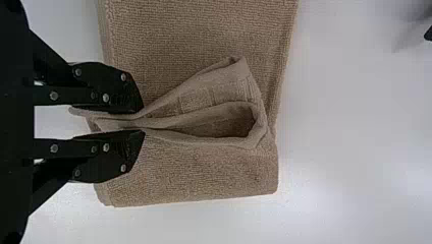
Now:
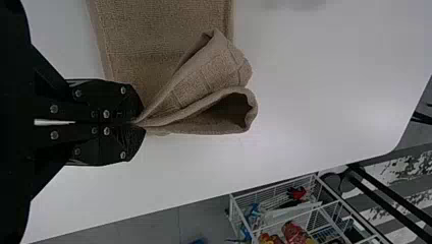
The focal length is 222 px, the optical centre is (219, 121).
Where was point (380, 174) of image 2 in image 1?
out of view
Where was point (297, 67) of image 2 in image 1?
[355, 151]
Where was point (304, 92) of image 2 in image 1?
[362, 181]
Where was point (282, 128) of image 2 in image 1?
[328, 223]
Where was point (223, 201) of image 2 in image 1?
out of view
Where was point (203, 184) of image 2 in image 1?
out of view
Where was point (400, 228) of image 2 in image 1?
out of view
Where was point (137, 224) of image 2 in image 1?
out of view
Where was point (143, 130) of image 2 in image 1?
on the gripper
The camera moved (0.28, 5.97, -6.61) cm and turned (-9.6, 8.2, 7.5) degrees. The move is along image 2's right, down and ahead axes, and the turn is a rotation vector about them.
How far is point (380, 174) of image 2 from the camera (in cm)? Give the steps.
Same point in image 1: out of view, so can't triangulate
Depth by eye ≈ 231.7 cm
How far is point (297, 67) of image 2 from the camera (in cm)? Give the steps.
Same point in image 1: (355, 151)
Lens distortion: small
Corrected for the turn = (355, 151) rotated by (9.6, -8.2, -7.5) degrees = (315, 98)
Disparity in y = 98 - 67 = 31 px
Pixels from centre = 98 - 121 = -23 px
Depth = (focal length × move down - pixels from centre × move ahead) / disparity = (222 × 5.97 - (-23) × (-6.61)) / 31 = (1325.34 - 152.03) / 31 = 1173.31 / 31 = 37.8 cm
